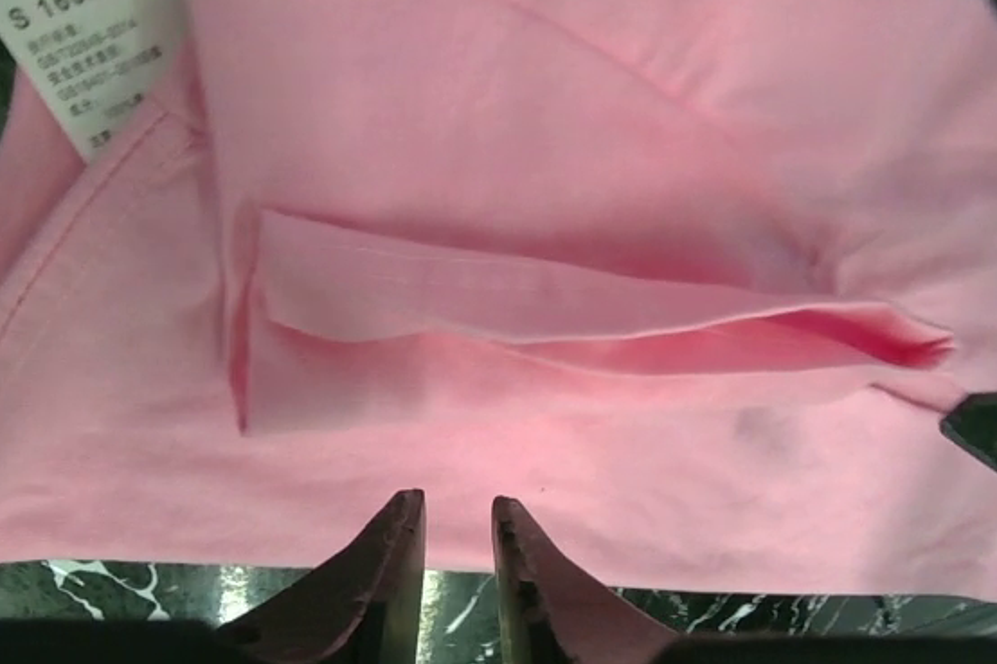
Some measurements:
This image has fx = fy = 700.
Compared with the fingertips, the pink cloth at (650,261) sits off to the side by 2.2 inches right.
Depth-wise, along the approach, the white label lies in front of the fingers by 2.1 inches.
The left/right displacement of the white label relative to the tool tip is 2.6 inches left.
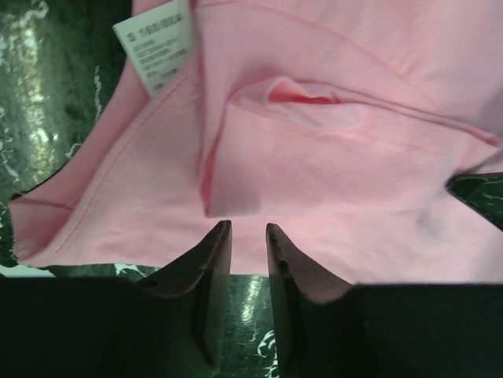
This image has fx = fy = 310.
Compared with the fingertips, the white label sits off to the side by 1.5 inches left.
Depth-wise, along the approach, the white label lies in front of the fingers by 2.0 inches.
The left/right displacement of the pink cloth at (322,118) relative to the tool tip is 1.5 inches right.
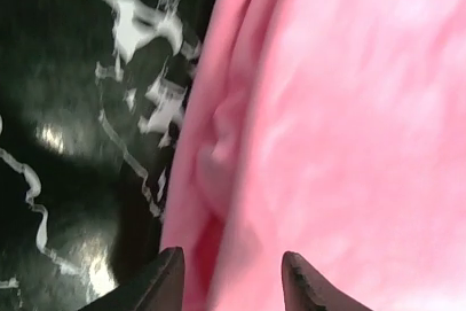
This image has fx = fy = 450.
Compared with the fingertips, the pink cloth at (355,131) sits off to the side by 2.2 inches right.
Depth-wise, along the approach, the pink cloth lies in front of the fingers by 3.1 inches.
